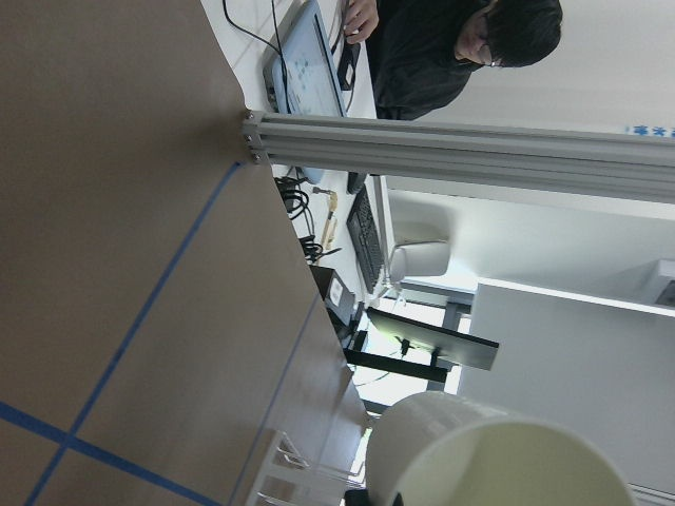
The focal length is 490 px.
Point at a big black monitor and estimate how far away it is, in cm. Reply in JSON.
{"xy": [460, 348], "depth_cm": 121.4}
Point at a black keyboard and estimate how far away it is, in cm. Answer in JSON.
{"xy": [360, 220], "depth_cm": 140.3}
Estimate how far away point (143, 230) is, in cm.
46.8
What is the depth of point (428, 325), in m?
1.131
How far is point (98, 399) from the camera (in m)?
0.447
